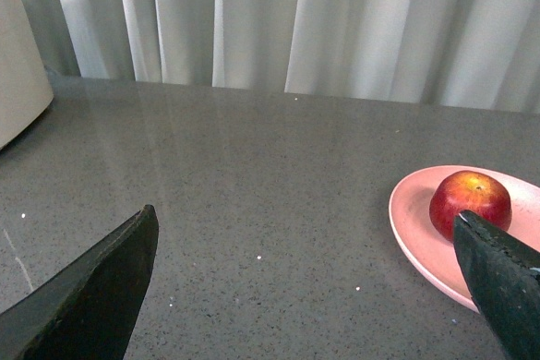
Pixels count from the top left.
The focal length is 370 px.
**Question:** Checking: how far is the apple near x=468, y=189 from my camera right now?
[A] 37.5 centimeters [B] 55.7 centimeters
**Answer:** A

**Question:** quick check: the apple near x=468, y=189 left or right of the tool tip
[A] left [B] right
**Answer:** B

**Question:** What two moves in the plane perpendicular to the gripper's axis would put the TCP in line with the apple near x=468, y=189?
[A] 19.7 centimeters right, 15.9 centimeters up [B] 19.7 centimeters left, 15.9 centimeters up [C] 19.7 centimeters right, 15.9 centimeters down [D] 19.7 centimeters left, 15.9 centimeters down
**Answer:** C

